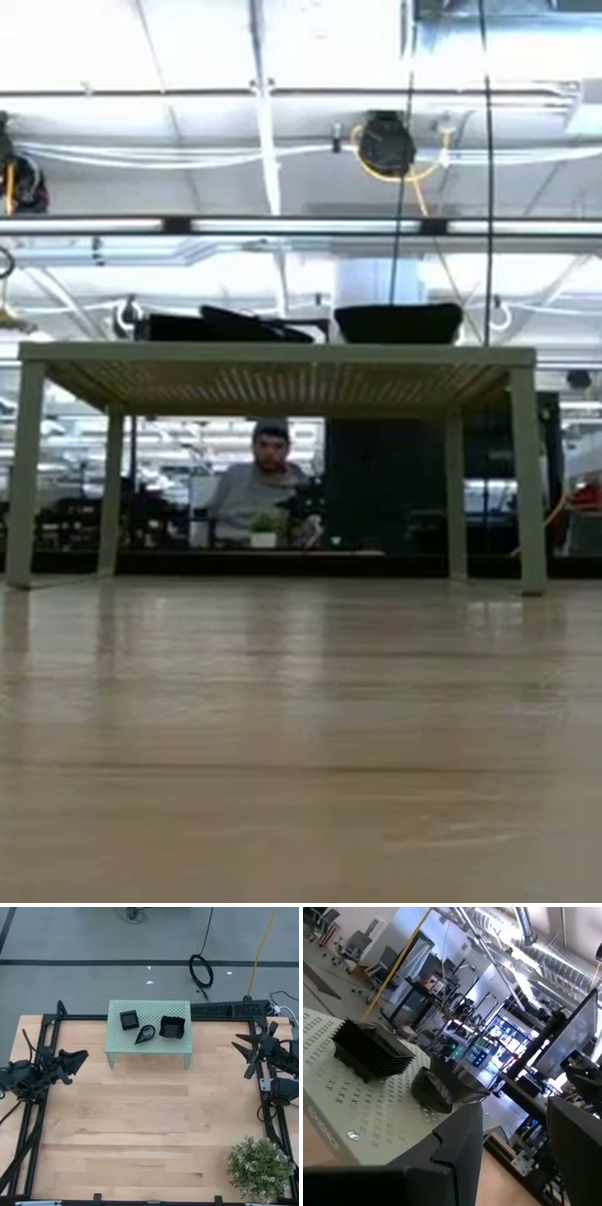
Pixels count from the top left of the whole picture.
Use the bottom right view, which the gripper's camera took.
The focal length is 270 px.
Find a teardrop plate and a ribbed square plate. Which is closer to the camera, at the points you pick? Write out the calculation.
Teardrop plate: pixel (436, 1085), depth ~ 33.4 cm
Ribbed square plate: pixel (373, 1048), depth ~ 25.2 cm
Depths: 25.2 < 33.4
Closer to the camera: ribbed square plate
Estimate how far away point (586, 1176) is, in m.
0.072
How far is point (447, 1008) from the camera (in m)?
4.284
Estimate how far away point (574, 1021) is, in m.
1.240
